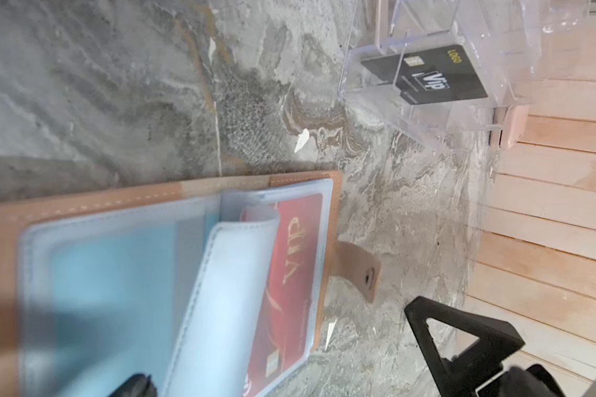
Stitching this image onto the left end of a panorama, would the black card near (438, 76) sit nearer the stitch line than the far edge?
yes

After rotating the photo 90 degrees clockwise, is the black card near (438, 76) higher or lower than the red credit card near (284, 316)?
lower

